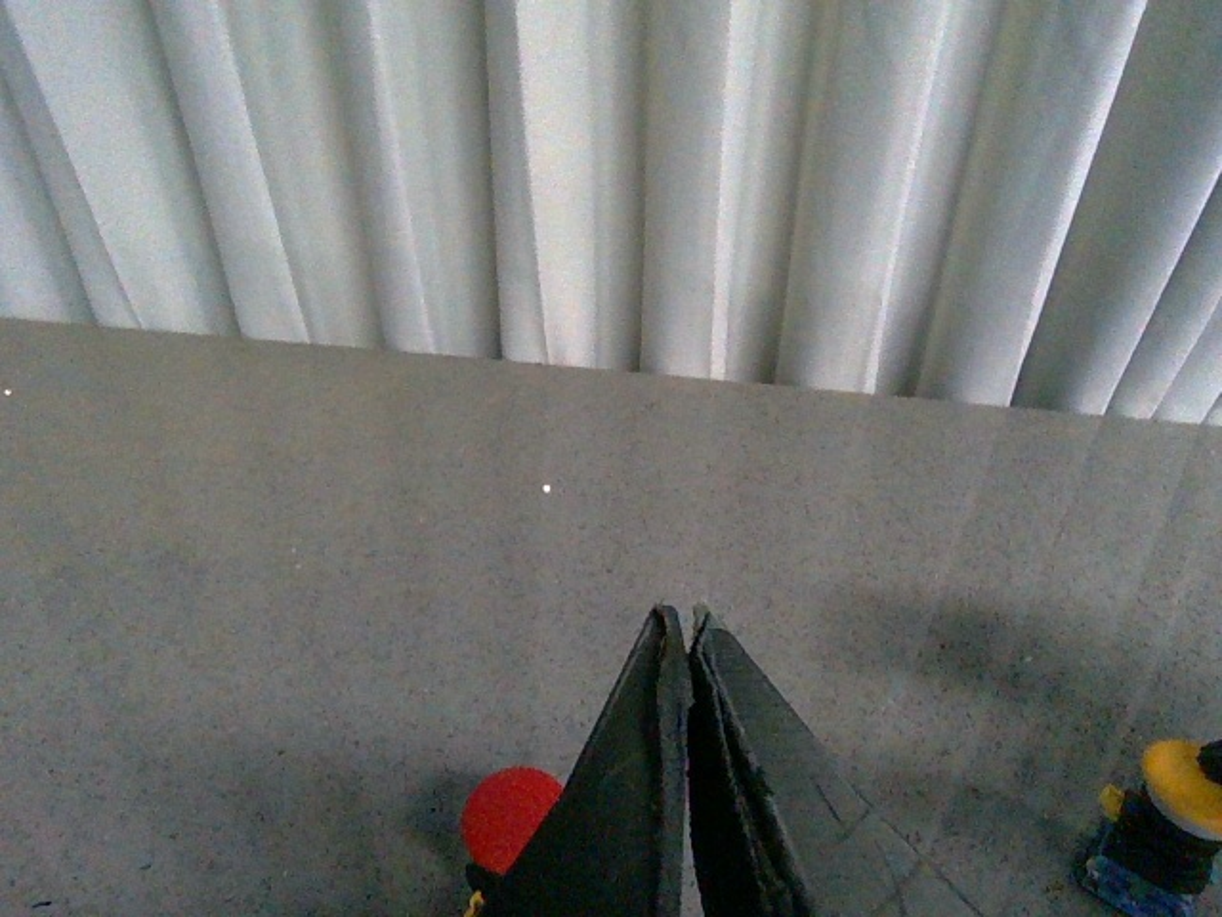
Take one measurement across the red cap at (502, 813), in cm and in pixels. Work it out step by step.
Physical span: about 3.6 cm
Endpoints: (472, 858), (533, 768)
Span in pixels = sqrt((533 - 472)^2 + (858 - 768)^2) = 109 px
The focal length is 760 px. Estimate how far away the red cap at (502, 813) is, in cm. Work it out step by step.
Distance from the camera = focal length * physical span / span in pixels = 760 * 3.6 / 109 = 25.1 cm
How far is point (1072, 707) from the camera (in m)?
0.391
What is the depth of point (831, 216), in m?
0.622
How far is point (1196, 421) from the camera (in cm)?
67.7
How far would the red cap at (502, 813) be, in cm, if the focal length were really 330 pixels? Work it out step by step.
Distance from the camera = focal length * physical span / span in pixels = 330 * 3.6 / 109 = 10.9 cm
